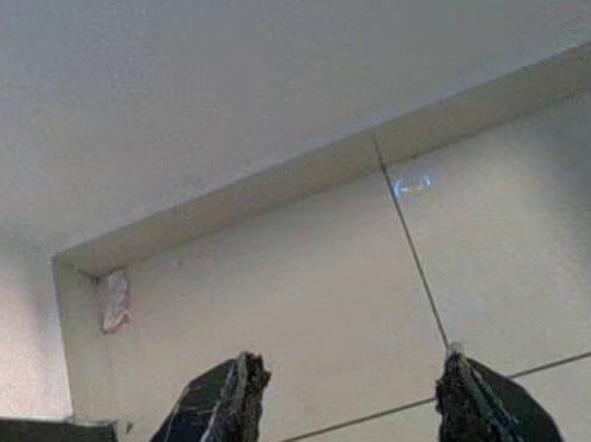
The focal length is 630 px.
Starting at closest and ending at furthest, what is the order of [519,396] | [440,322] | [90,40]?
1. [519,396]
2. [90,40]
3. [440,322]

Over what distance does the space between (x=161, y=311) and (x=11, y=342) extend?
0.20 meters

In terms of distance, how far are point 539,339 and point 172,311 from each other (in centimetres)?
44.3

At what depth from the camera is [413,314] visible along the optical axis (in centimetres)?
72.0

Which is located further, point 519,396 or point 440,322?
point 440,322

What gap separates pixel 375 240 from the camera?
76.9 cm

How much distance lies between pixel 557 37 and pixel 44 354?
0.65 m

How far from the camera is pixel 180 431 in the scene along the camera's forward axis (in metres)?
0.08

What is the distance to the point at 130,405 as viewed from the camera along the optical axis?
78.5 cm

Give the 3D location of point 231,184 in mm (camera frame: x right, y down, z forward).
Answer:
(-75, -42, 743)

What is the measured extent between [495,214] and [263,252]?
0.928 feet

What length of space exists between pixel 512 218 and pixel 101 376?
0.54m

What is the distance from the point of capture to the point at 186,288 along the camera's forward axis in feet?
2.70

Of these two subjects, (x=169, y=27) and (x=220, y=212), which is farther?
(x=220, y=212)

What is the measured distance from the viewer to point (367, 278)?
753 millimetres

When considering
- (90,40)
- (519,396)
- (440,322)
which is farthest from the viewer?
(440,322)

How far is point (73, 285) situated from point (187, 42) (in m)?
0.43

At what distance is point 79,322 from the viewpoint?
2.608ft

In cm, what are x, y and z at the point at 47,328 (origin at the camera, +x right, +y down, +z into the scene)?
(-29.9, 12.9, 73.7)

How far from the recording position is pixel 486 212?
2.438 feet

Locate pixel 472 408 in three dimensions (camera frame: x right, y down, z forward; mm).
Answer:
(26, 28, 93)

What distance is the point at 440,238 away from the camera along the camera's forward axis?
746mm

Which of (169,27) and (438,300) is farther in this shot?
(438,300)
